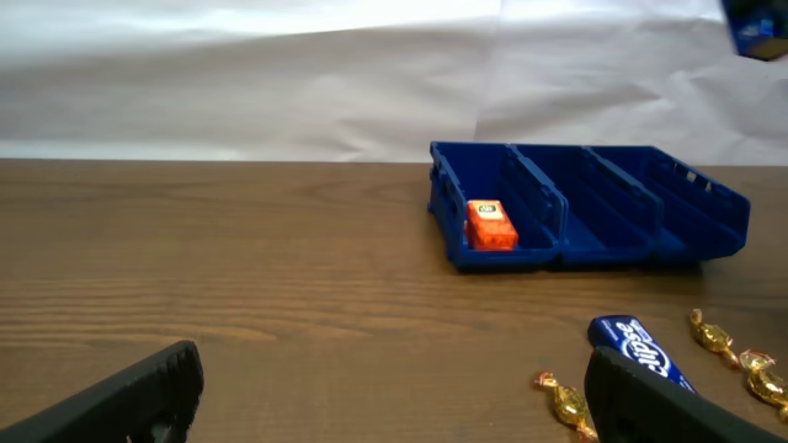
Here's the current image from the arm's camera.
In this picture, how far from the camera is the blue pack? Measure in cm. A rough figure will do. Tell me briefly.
Estimated at 30 cm.
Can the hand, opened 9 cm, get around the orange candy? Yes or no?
Yes.
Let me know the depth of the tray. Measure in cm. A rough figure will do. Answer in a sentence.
I'd say 40 cm.
